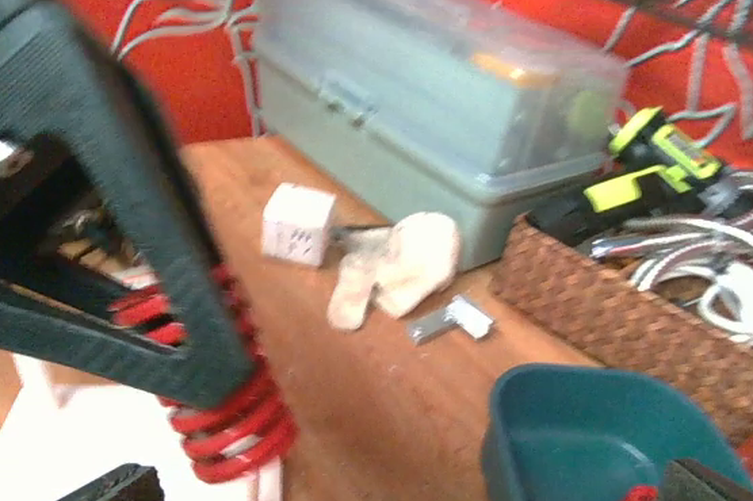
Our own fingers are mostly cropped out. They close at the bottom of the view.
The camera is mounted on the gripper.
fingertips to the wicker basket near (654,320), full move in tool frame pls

Right 19.9 cm, down 13.2 cm and forward 31.1 cm

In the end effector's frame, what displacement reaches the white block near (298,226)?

Left 10.4 cm, down 7.9 cm and forward 38.4 cm

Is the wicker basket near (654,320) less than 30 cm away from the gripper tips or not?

No

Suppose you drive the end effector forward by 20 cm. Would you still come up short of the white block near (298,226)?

Yes

